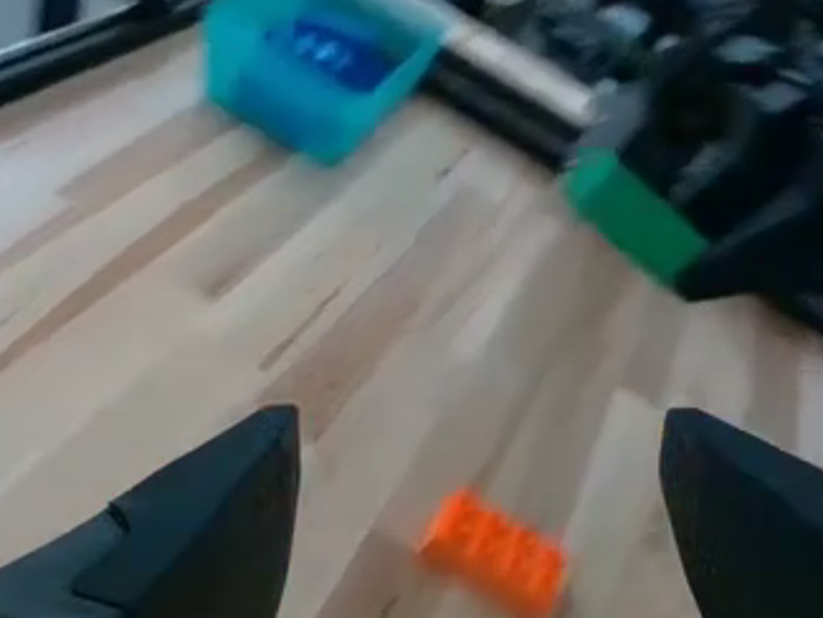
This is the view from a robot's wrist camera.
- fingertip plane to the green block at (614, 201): 21.5 centimeters
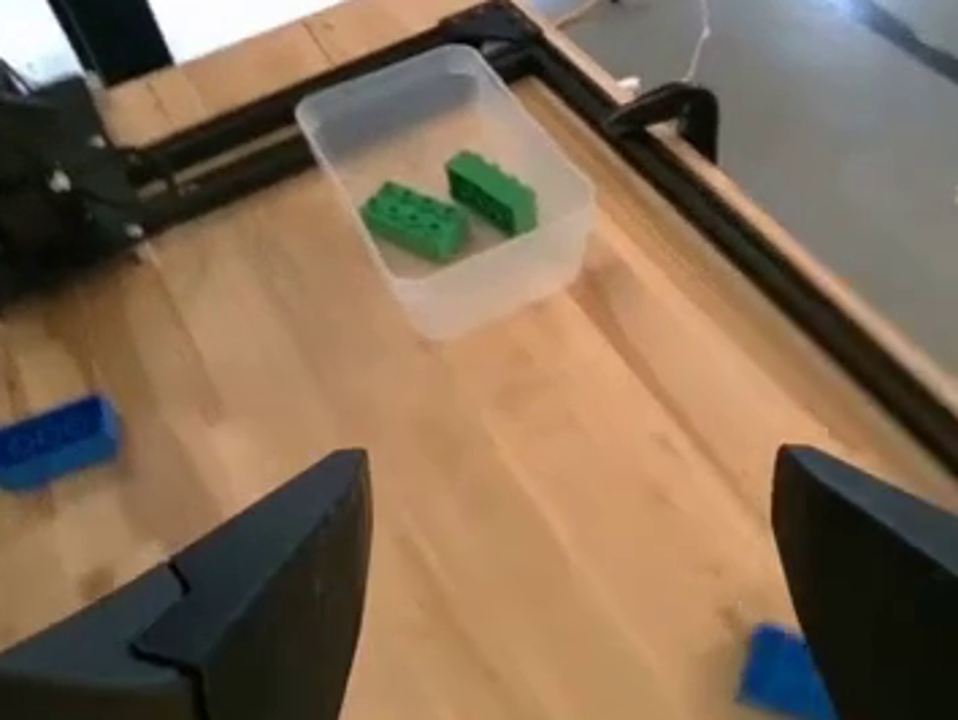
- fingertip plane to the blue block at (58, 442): 33.0 centimeters
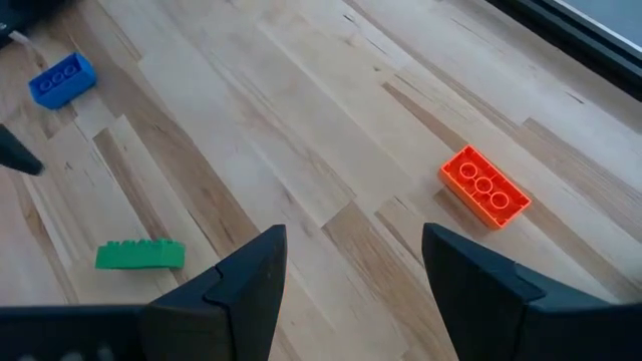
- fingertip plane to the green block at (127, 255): 14.7 centimeters
